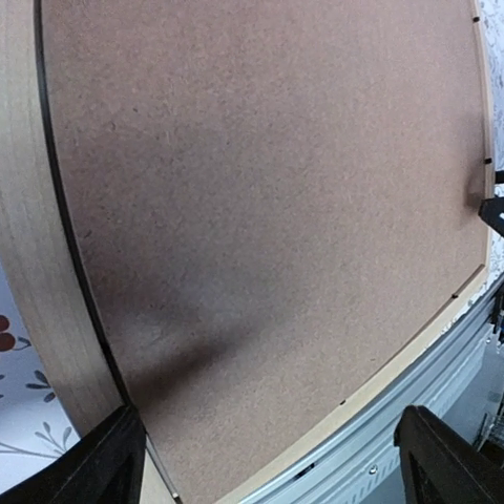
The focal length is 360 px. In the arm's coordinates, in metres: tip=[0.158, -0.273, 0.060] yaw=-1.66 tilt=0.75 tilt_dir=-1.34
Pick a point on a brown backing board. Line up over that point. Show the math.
Brown backing board: pixel (271, 160)
Going straight down, the gripper lands at: (205, 376)
Error right in the image ≈ 0.032 m
Error up in the image ≈ 0.074 m
Image right, in the arm's axes = (cos(yaw), sin(yaw)) = (cos(-1.66), sin(-1.66)) = (-0.089, -0.996)
Image up, in the arm's axes = (-sin(yaw), cos(yaw)) = (0.996, -0.089)
Move = error right · image right + error up · image up = 0.032 · (-0.089, -0.996) + 0.074 · (0.996, -0.089) = (0.071, -0.038) m
New position = tip + move = (0.158, -0.273) + (0.071, -0.038) = (0.229, -0.311) m
Length of the move = √(0.071² + (-0.038)²) = 0.081 m
Lined up before the move (within 0.02 m)? 0.081 ≥ 0.02, so no
